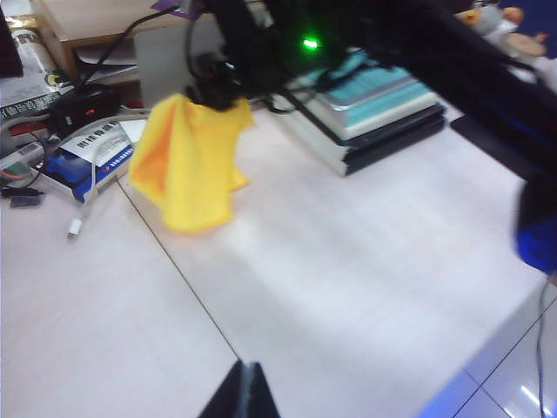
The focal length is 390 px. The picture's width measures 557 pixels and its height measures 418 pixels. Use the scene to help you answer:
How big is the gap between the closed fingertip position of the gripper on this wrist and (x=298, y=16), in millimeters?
311

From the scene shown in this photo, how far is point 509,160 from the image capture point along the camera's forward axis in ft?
2.606

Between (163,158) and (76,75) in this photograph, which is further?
(76,75)

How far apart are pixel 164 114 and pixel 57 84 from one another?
254mm

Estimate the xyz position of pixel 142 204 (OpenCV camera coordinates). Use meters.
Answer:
(-0.212, -0.008, 0.585)

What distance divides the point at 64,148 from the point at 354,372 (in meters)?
0.522

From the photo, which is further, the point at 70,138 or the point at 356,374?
the point at 70,138

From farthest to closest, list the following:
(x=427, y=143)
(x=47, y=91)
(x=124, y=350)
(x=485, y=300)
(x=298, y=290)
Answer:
(x=427, y=143)
(x=47, y=91)
(x=485, y=300)
(x=298, y=290)
(x=124, y=350)

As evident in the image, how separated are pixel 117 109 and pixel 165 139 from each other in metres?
0.194

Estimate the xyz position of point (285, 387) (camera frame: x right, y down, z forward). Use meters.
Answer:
(0.000, 0.202, 0.450)

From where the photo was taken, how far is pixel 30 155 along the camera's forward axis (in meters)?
0.581

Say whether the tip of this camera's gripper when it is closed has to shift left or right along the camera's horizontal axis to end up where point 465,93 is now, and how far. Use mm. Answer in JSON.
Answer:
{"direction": "right", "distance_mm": 150}

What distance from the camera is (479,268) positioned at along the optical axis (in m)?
0.605

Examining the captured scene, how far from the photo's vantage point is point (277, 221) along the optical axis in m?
0.604

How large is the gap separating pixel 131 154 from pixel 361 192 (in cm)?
37.7

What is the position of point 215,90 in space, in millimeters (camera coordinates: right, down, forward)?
(-71, -121, 401)

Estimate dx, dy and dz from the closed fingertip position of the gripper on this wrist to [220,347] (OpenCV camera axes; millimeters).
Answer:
(-68, 125, 373)

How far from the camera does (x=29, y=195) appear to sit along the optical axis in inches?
21.90

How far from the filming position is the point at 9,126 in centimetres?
57.3

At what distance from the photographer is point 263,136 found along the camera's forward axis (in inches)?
28.69

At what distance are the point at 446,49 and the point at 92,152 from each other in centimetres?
51.6

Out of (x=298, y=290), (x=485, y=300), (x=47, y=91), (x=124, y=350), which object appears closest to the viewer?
(x=124, y=350)

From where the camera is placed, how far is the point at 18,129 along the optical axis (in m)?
0.586

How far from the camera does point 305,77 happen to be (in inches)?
14.66

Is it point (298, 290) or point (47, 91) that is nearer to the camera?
point (298, 290)

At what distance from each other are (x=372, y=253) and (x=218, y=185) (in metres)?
0.247

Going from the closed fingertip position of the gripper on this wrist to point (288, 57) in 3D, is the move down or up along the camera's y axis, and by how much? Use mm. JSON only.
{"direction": "up", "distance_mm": 178}
